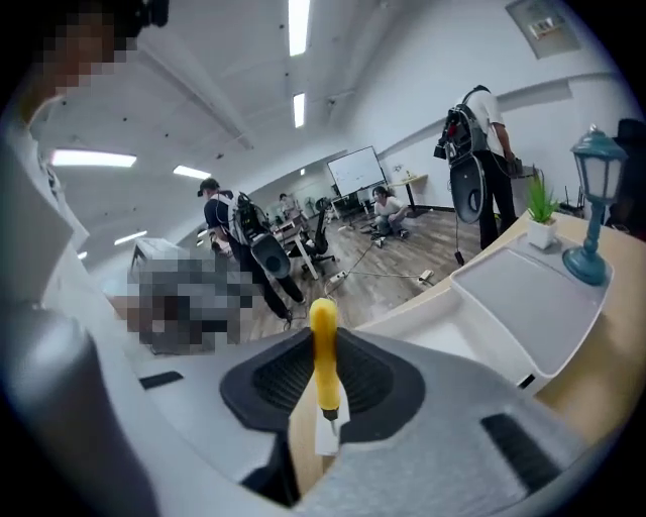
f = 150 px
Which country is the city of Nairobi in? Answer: Kenya
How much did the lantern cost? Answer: Can't tell from the photo.
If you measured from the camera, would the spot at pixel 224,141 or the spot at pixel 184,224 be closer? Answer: I'd say the spot at pixel 224,141.
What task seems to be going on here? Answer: A gripper seems to be picking up or moving a screwdriver near an open container on a table.
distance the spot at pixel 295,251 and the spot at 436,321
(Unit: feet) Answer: It's about 7.5 ft.
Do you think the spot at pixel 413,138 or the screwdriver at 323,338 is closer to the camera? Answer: The screwdriver at 323,338 is nearer the lens.
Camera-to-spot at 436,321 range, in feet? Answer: The spot at 436,321 sits about 0.7 ft away.
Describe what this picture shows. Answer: A wide-angle view from a gripper shows a yellow-handled tool, a pale container, a small plant and a teal lantern on a table, with several people in a large room behind.
